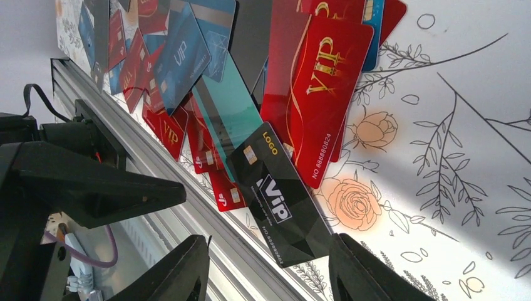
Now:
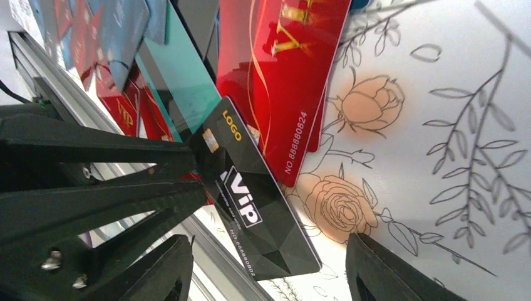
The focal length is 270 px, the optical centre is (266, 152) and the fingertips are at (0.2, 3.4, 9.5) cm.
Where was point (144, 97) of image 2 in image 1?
[192, 120]
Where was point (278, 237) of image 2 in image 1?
[305, 229]
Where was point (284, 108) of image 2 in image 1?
[314, 131]
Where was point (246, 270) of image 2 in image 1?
[275, 259]
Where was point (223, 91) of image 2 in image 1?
[265, 118]
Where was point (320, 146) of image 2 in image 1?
[340, 158]
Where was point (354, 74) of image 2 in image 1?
[365, 110]
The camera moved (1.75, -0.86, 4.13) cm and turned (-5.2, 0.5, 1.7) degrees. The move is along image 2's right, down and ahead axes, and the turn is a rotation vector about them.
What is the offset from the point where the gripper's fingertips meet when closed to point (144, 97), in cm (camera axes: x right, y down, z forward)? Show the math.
Same point in image 1: (192, 120)
Lens distortion: small
With the camera's turn undone = (192, 120) rotated by (5.2, -0.5, -1.7) degrees = (187, 97)
Disparity in x = 187 − 144 = 43 px
Pixels from centre = 187 − 266 = -79 px
Depth = (focal length × move right − pixels from centre × move ahead) ÷ disparity = (270 × 1.75 − (-79) × 4.13) ÷ 43 = (472.5 − (-326.27)) ÷ 43 = 798.77 ÷ 43 = 18.6 cm
Right of the camera = (x − centre x) × depth ÷ focal length = (144 − 266) × 18.6 ÷ 270 = -8.4 cm
Down from the camera = (y − centre y) × depth ÷ focal length = (97 − 152) × 18.6 ÷ 270 = -3.8 cm
Offset = (right, down, depth) − fingertips = (-8.4, -3.8, 18.6) − (0.2, 3.4, 9.5) = (-8.6, -7.2, 9.1) cm
Between the fingers? no
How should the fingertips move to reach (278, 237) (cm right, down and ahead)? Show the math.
Same point in image 1: (305, 229)
Lens distortion: small
With the camera's turn undone = (305, 229) rotated by (5.2, -0.5, -1.7) degrees = (304, 202)
Disparity in y = 202 − 237 = -35 px
Pixels from centre = 202 − 152 = 50 px
Depth = (focal length × move down − pixels from centre × move ahead) ÷ disparity = (270 × (-0.86) − 50 × 4.13) ÷ (-35) = (-232.2 − 206.5) ÷ (-35) = -438.7 ÷ (-35) = 12.5 cm
Right of the camera = (x − centre x) × depth ÷ focal length = (278 − 266) × 12.5 ÷ 270 = 0.6 cm
Down from the camera = (y − centre y) × depth ÷ focal length = (237 − 152) × 12.5 ÷ 270 = 3.9 cm
Offset = (right, down, depth) − fingertips = (0.6, 3.9, 12.5) − (0.2, 3.4, 9.5) = (0.4, 0.5, 3.0) cm
Between the fingers? no
